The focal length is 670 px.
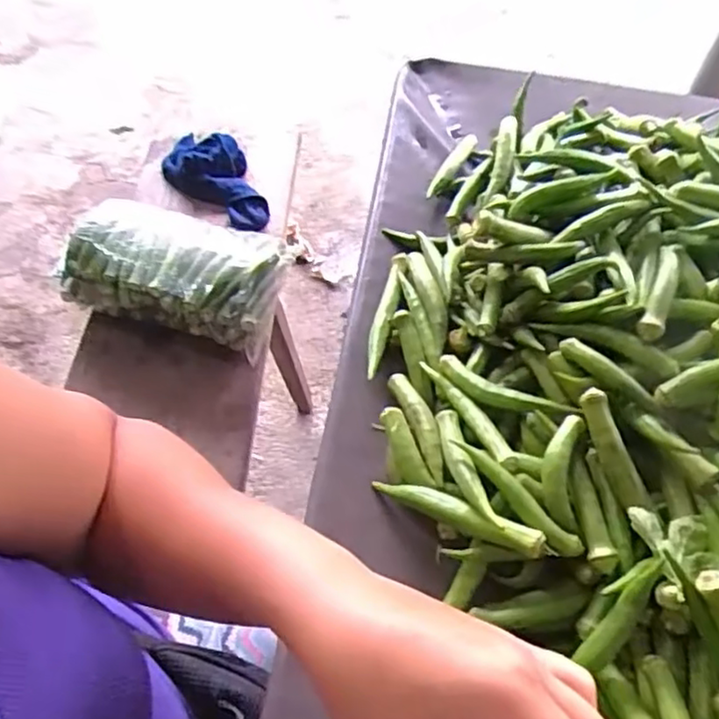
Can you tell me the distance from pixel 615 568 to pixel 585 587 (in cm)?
2.8

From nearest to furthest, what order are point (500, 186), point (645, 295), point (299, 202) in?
point (645, 295) < point (500, 186) < point (299, 202)

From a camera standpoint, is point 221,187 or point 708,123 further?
point 221,187

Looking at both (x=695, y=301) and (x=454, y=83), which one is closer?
(x=695, y=301)

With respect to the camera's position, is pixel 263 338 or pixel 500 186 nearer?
pixel 500 186

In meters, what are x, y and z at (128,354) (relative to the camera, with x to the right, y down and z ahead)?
(-0.320, -0.007, 0.934)

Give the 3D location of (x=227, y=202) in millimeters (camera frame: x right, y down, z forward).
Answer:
(-206, -246, 1053)

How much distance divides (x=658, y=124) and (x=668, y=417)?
328mm

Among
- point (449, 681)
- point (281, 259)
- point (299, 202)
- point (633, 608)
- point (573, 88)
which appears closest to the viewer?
point (449, 681)

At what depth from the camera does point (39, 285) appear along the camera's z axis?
1481 mm

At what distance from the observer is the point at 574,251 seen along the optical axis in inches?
21.26

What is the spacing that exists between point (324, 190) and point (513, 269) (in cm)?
125.4

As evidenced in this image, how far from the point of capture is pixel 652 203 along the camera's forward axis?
54.8 centimetres

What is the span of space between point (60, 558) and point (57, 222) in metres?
1.417

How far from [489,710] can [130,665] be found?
0.185m

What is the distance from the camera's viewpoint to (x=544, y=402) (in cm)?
50.7

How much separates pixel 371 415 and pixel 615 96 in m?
0.548

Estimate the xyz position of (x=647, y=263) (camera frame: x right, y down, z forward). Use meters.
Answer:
(0.229, -0.076, 0.536)

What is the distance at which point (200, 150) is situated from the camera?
41.43 inches

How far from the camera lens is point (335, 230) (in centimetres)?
166.9

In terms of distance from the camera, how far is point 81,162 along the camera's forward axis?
1.653 m

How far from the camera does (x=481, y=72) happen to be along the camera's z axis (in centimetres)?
86.1

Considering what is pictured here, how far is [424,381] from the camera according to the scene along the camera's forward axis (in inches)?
22.31
